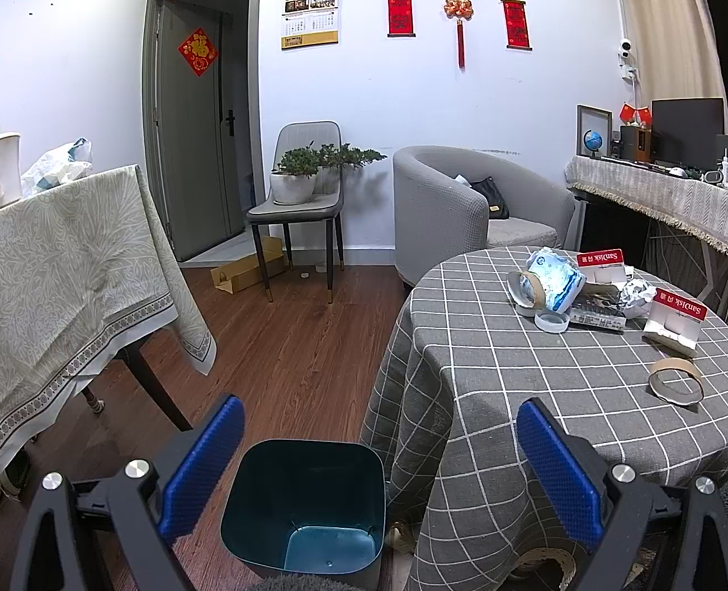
28 inches — is the surface at x=370, y=68 closer than that to the camera? Yes or no?
No
How far from the surface at x=185, y=155 is the surface at x=650, y=380, in inches?
107.7 inches
What distance separates the surface at x=650, y=380 from the camera, in inches?
8.6 inches
depth of the surface at x=301, y=79
Measure in inches.
62.3 inches
Could you estimate how far the surface at x=355, y=543 is from the camera, in inches?
22.5 inches
is the surface at x=501, y=300 more distant from the lens than the surface at x=185, y=155
Yes or no?
No
